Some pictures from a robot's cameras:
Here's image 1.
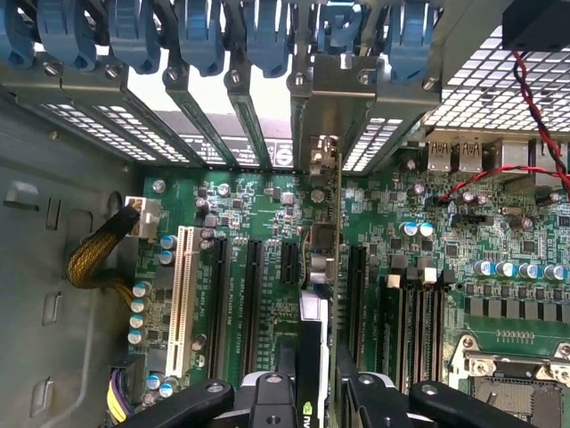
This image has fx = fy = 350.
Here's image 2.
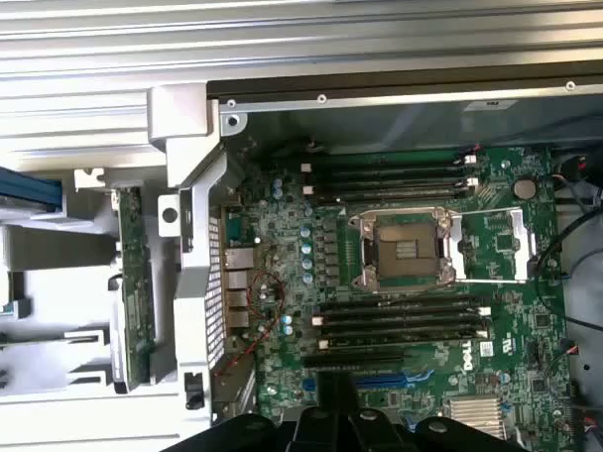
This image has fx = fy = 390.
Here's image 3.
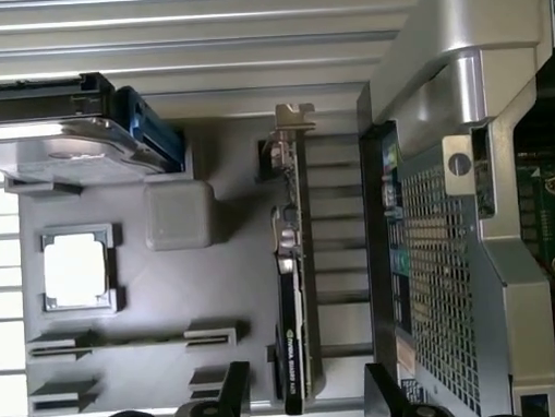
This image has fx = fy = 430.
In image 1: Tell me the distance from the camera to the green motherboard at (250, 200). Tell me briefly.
Its depth is about 22.0cm.

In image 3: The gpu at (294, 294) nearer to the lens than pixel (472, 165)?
no

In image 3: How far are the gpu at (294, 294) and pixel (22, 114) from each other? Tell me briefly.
approx 15.9cm

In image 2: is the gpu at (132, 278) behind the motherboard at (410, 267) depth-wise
no

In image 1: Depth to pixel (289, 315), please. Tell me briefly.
I'd estimate 21.3cm.

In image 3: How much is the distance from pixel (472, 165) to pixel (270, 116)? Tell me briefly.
They're about 18.6cm apart.

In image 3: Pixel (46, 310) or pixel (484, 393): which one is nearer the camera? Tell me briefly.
Pixel (484, 393), by the look of it.

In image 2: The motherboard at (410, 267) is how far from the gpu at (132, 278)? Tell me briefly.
Best guess: 23.8cm.

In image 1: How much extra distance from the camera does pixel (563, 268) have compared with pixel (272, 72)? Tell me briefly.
by 9.6cm

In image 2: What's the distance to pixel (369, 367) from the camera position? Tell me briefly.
It's about 35.2cm away.

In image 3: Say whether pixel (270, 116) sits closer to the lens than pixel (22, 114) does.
no

